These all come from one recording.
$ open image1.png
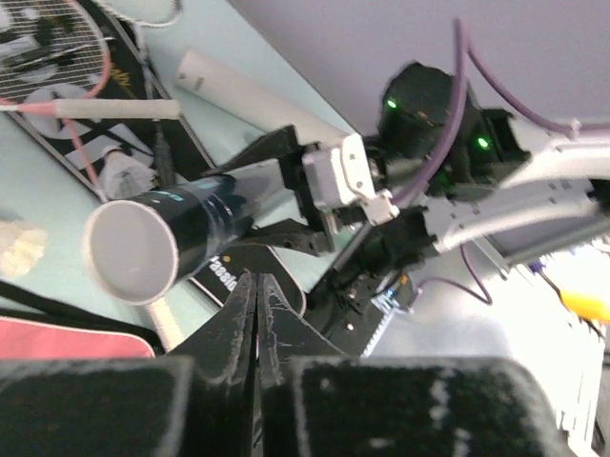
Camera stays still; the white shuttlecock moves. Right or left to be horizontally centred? right
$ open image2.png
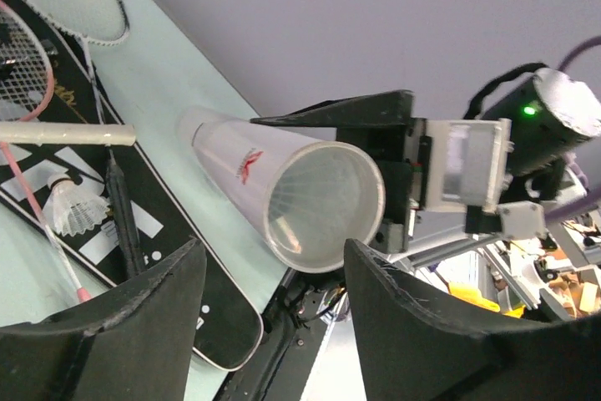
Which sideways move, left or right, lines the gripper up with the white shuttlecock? left
